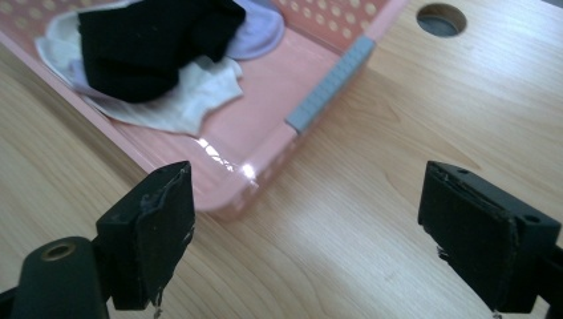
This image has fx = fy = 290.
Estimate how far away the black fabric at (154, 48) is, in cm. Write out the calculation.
Physical span ≈ 13.3 cm
Edge pixels: (83, 63), (234, 32)
Span in the image = √((234 - 83)² + (63 - 32)²) = 154 px
Depth = focal length × physical span / span in the image = 290 × 13.3 / 154 = 25.0 cm
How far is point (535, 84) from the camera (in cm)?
25.7
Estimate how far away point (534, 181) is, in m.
0.22
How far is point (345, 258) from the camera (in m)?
0.21
